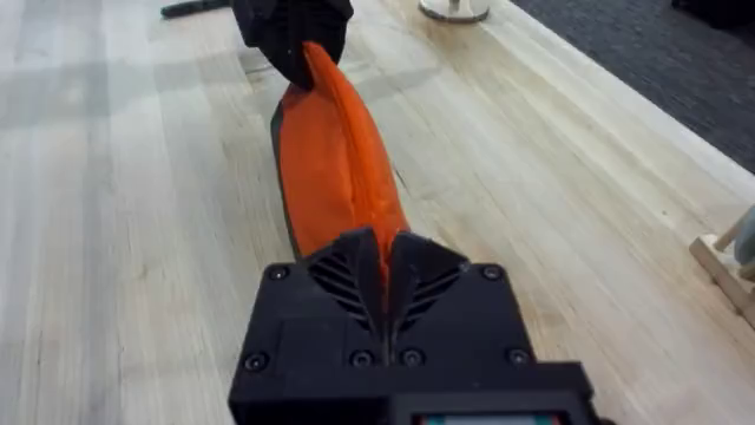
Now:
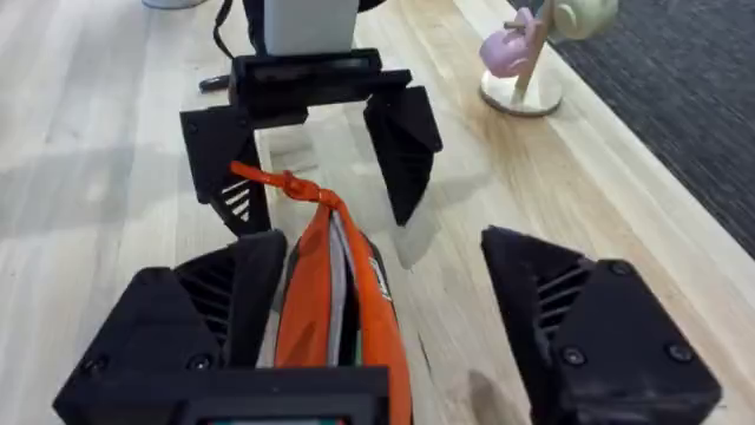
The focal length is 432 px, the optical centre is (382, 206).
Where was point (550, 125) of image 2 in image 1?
[482, 28]
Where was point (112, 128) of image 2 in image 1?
[80, 48]
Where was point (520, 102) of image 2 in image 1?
[455, 11]
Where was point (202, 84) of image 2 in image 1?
[163, 11]
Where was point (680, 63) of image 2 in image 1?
[592, 36]
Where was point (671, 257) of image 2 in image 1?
[590, 107]
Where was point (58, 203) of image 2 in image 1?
[39, 105]
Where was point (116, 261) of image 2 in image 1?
[108, 141]
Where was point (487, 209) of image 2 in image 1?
[438, 86]
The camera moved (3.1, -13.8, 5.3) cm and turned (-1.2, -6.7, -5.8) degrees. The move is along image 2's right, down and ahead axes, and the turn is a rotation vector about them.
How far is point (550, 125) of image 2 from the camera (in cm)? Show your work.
Same point in image 1: (482, 28)
Lens distortion: small
Without the rotation = (482, 28) rotated by (1.2, 6.7, 5.8) degrees = (557, 25)
Disparity in y = 25 - 125 = -100 px
Pixels from centre = 25 - 206 = -181 px
Depth = (focal length · move down - pixels from centre · move ahead) / disparity = (432 · (-13.8) - (-181) · 5.3) / (-100) = (-5961.6 - (-959.3)) / (-100) = -5002.3 / (-100) = 50.0 cm
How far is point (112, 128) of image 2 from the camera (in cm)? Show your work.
Same point in image 1: (80, 48)
Lens distortion: small
Without the rotation = (80, 48) rotated by (1.2, 6.7, 5.8) degrees = (164, 23)
Disparity in y = 23 - 128 = -105 px
Pixels from centre = 23 - 206 = -183 px
Depth = (focal length · move down - pixels from centre · move ahead) / disparity = (432 · (-13.8) - (-183) · 5.3) / (-105) = (-5961.6 - (-969.9)) / (-105) = -4991.7 / (-105) = 47.5 cm
